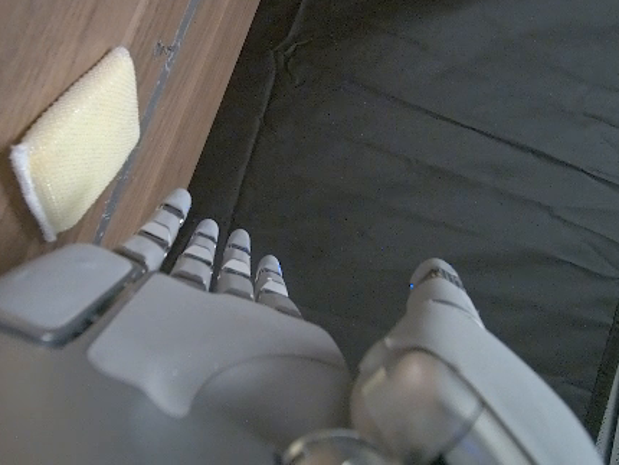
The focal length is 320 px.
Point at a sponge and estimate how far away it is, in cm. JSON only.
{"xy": [69, 154], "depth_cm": 18.1}
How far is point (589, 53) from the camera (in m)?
0.612
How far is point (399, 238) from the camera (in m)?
0.581
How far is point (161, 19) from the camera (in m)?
0.267
